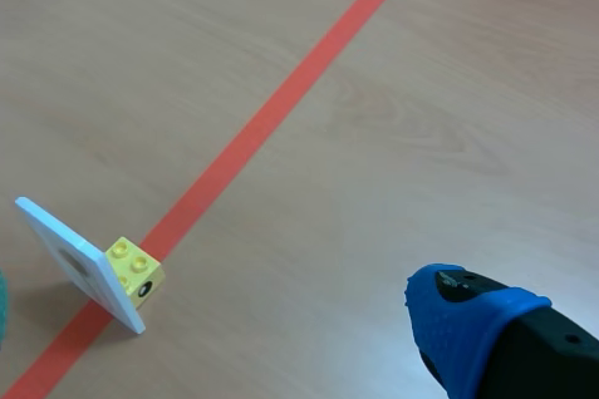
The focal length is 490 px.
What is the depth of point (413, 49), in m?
0.391
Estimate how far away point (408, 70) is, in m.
0.381
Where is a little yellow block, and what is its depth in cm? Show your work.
Position in the image: (138, 271)
Edge pixels: (111, 248), (153, 290)
Apparent size = √((153 - 111)² + (290 - 248)²) = 59 px
Actual size ≈ 3.6 cm
Distance = focal length · actual size / apparent size = 490 · 3.6 / 59 = 29.9 cm
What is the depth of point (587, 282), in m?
0.304
